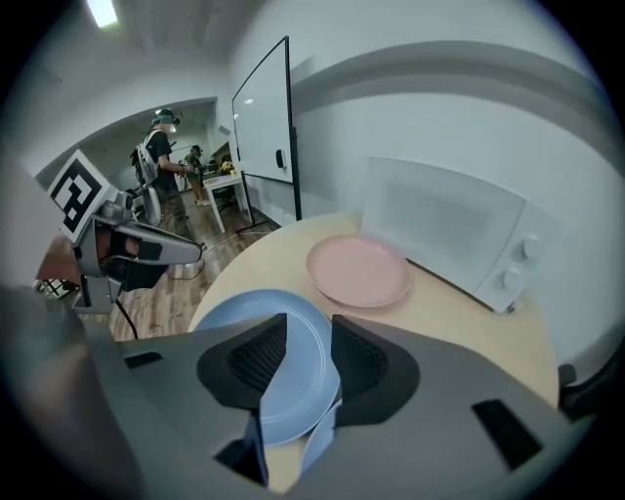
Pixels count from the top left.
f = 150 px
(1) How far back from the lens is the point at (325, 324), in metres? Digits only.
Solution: 0.227
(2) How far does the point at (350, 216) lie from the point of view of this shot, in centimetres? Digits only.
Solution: 62.2
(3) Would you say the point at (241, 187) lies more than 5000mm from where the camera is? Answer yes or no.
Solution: No.
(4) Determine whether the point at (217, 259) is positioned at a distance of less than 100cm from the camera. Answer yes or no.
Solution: No.
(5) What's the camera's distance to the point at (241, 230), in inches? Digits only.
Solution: 84.1
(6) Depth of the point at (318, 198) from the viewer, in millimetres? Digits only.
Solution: 1169
